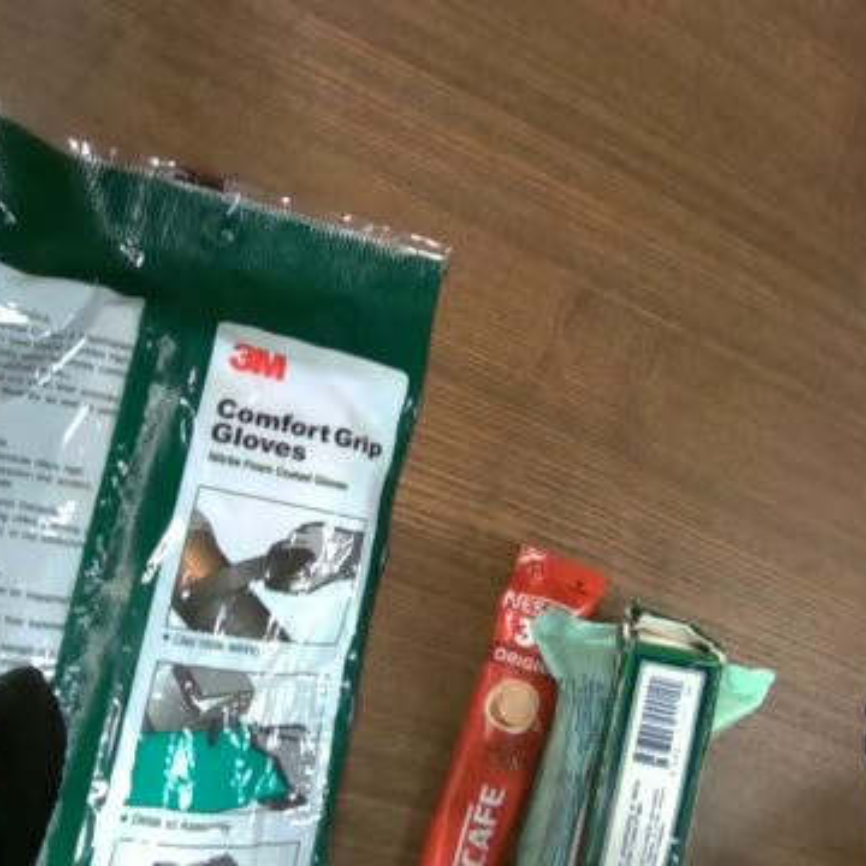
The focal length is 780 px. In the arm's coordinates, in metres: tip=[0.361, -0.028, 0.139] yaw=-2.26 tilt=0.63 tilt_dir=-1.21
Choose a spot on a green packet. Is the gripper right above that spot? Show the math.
Green packet: at (157, 393)
Where the gripper would land: (303, 586)
Offset right in the image ≈ -0.042 m
Offset up in the image ≈ 0.054 m
Image right, in the arm's axes = (cos(yaw), sin(yaw)) = (cos(-2.26), sin(-2.26)) = (-0.636, -0.772)
Image up, in the arm's axes = (-sin(yaw), cos(yaw)) = (0.772, -0.636)
Move = offset right × image right + offset up × image up = -0.042 × (-0.636, -0.772) + 0.054 × (0.772, -0.636) = (0.068, -0.002) m
Target = tip + move = (0.361, -0.028) + (0.068, -0.002) = (0.429, -0.030) m
Length of the move = √(0.068² + (-0.002)²) = 0.068 m
Lined up (within 0.02 m)? 0.068 ≥ 0.02, so no
